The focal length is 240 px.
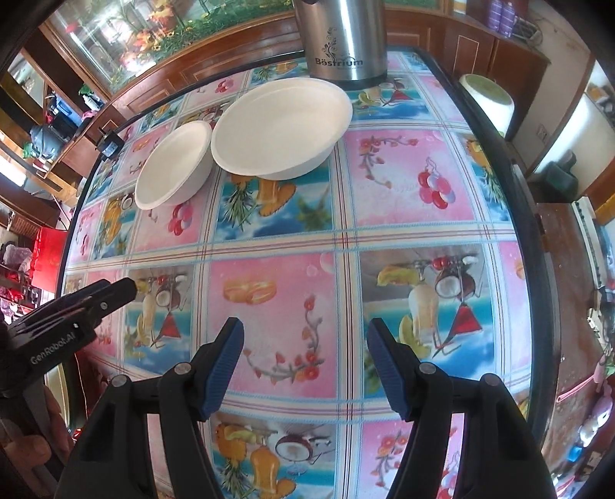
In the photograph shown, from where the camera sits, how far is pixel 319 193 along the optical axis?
22.7cm

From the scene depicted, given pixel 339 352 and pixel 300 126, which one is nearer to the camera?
pixel 339 352

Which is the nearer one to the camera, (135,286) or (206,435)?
(135,286)

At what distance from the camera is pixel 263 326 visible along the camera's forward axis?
0.199 metres

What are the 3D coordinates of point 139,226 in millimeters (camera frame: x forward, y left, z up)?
(275, 236, 47)

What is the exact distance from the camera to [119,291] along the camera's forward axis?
128 mm

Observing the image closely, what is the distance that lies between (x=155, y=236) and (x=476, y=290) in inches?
14.16

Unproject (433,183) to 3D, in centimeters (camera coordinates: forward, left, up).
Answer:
(20.6, -13.0, 7.8)

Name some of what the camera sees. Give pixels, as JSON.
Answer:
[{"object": "steel thermos", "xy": [342, 38]}]

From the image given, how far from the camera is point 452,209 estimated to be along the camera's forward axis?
0.636ft

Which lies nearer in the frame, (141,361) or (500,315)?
(500,315)

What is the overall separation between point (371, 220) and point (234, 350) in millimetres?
162

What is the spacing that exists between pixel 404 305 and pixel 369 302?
0.030 metres

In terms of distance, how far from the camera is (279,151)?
0.835 feet

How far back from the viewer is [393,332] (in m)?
0.175

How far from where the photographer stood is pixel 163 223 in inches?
10.36

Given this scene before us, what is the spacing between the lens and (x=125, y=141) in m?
0.393

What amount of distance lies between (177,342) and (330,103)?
0.987 feet
